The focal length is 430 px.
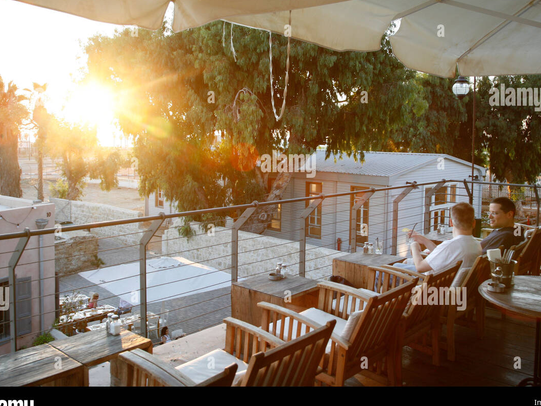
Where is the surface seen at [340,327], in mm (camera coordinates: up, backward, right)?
(-863, -3047, 492)

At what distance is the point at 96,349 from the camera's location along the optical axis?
8.10 feet

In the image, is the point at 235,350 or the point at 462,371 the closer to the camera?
the point at 235,350

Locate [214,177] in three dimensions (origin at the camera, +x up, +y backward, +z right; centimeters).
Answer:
(113, -1922, -244)

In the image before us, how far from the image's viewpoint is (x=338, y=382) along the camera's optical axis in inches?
98.2

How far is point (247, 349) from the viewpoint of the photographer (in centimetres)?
254

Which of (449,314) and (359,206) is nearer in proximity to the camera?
(449,314)

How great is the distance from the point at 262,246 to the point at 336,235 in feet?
10.8

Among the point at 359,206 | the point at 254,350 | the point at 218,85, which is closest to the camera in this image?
the point at 254,350

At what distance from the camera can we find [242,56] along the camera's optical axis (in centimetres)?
1474

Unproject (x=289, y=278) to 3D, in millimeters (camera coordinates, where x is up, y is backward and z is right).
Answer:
(-719, -4172, 181)

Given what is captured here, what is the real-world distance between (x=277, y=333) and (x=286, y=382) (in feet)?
3.94

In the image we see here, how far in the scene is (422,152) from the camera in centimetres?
2385

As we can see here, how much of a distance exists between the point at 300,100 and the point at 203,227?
23.1 ft

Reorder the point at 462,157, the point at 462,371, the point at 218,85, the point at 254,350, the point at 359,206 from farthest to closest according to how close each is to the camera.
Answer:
the point at 462,157 > the point at 218,85 > the point at 359,206 > the point at 462,371 > the point at 254,350

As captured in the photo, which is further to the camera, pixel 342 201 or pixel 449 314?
pixel 342 201

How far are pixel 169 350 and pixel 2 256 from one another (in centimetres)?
1289

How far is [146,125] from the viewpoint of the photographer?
17908 millimetres

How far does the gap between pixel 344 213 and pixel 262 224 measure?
385 centimetres

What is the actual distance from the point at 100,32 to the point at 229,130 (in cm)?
767

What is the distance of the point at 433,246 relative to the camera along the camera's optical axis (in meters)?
4.15

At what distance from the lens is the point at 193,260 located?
20.0 m

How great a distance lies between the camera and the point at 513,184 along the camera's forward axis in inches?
226
